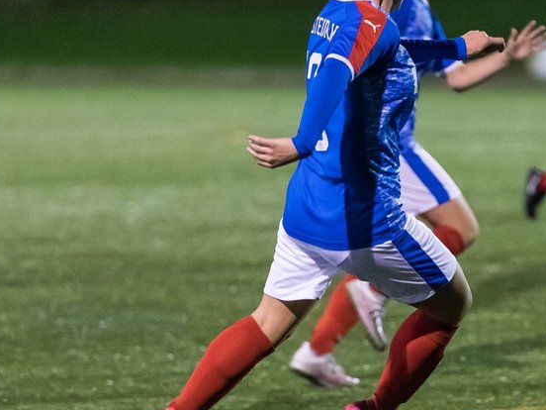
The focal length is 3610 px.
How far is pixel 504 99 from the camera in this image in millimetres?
50644

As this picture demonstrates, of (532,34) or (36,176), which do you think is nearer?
(532,34)

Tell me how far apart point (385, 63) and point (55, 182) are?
18.9m

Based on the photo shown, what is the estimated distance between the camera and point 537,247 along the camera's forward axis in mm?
22148

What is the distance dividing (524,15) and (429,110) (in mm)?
28071

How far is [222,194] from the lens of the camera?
27.8 meters

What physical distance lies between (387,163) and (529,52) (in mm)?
1918

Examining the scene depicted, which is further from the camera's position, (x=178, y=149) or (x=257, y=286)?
(x=178, y=149)

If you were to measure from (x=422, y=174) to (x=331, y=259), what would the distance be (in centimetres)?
449

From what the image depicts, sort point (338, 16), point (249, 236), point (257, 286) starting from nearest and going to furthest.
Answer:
point (338, 16) → point (257, 286) → point (249, 236)

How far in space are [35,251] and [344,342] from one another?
571 centimetres

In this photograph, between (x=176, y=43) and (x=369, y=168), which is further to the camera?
(x=176, y=43)

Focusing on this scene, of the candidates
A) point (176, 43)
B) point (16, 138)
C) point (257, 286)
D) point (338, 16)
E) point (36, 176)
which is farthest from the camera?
point (176, 43)

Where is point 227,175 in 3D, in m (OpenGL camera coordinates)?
(-0.39, 0.25, -30.53)

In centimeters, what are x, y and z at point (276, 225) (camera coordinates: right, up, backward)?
(2, -14, -2414)

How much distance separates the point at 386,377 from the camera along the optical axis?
11.4m

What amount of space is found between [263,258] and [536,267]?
1701mm

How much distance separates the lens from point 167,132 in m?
39.3

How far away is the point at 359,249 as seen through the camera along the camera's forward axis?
10.7 metres

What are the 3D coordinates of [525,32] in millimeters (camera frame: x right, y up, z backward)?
(896, 612, -12791)

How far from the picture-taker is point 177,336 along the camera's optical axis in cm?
1660

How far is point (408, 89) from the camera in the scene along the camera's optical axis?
1104cm

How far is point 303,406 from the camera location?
44.9 feet
